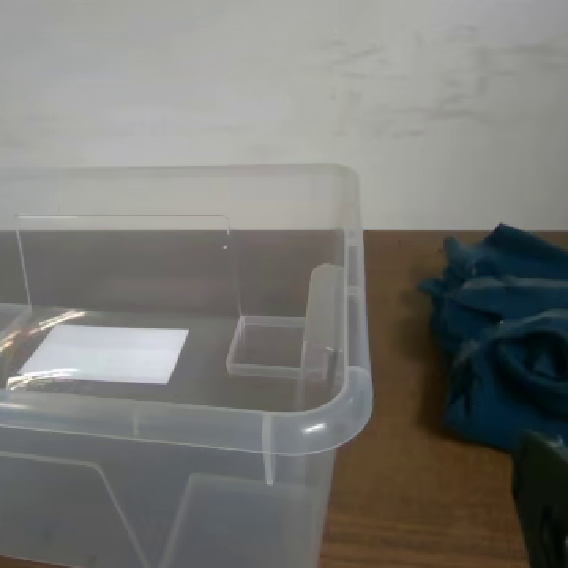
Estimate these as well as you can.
Prompt: If a printed copy of the photo were rotated by 180 degrees once, where would the container located at (93, 321) be, left or right?
(A) right
(B) left
Response: A

Prompt: If you stood opposite the camera facing the lens, which side is the blue garment located at (564, 371) on, left or right?
(A) left
(B) right
Response: A

